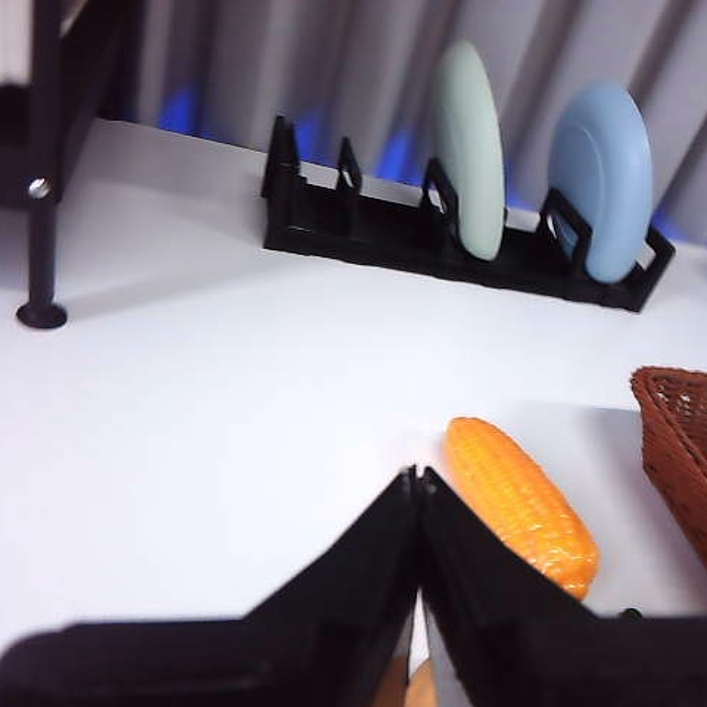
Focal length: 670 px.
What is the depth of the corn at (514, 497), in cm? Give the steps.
Actual size ≈ 12.3 cm
Edge pixels: (448, 431), (593, 576)
Size in the image = √((593 − 448)² + (576 − 431)²) = 205 px
Depth = focal length × actual size / size in the image = 670 × 12.3 / 205 = 40.2 cm
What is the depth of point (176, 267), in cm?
52.2
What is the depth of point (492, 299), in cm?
64.7
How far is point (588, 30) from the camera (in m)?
0.782
